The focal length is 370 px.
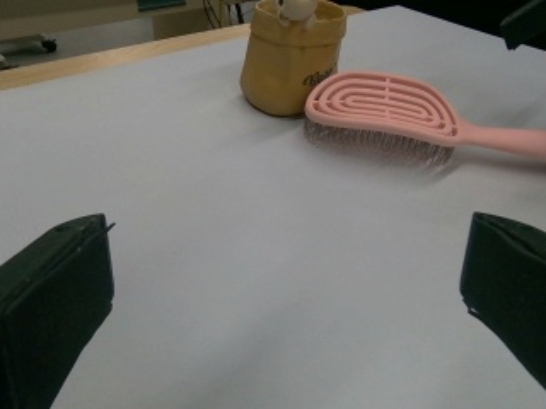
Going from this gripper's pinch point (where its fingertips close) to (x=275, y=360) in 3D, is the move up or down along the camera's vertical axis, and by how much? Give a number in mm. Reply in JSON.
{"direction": "down", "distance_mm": 60}

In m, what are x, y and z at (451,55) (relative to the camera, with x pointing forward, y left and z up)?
(0.487, -0.227, 0.191)

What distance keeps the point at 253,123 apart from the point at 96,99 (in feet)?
0.457

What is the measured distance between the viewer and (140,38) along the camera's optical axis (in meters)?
2.097

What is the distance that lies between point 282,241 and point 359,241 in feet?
0.150

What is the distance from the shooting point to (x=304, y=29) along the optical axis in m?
0.273

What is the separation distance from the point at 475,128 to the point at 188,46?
0.350 m

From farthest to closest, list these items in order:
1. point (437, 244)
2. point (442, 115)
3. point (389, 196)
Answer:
point (442, 115), point (389, 196), point (437, 244)

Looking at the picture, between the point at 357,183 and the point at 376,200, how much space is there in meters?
0.019

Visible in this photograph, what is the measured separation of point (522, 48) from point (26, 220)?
24.90 inches

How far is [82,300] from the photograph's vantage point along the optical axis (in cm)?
7.1

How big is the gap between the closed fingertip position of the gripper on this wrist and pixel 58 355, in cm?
6.7

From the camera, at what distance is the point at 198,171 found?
0.830ft

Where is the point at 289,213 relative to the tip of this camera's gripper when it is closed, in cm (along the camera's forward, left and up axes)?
(11.8, -0.8, 0.2)

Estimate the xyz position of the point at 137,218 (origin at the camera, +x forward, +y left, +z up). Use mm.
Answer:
(213, 80, -9)

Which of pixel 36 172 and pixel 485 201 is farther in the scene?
pixel 485 201

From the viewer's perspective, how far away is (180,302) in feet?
0.576

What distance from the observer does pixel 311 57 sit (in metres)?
0.290

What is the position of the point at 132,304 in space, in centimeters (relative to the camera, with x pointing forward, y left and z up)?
(17.2, 6.7, -4.8)

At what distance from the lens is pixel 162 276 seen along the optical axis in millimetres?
185

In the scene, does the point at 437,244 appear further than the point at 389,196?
No

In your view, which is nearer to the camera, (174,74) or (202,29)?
(174,74)

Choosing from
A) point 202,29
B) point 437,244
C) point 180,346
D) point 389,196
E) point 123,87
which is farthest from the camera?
point 202,29

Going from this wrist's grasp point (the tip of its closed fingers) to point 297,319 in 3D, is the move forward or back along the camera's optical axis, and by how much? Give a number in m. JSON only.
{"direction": "forward", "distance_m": 0.063}

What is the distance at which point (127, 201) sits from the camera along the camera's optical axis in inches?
8.78

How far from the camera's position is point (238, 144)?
28.3 centimetres

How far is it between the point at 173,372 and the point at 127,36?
7.696 feet
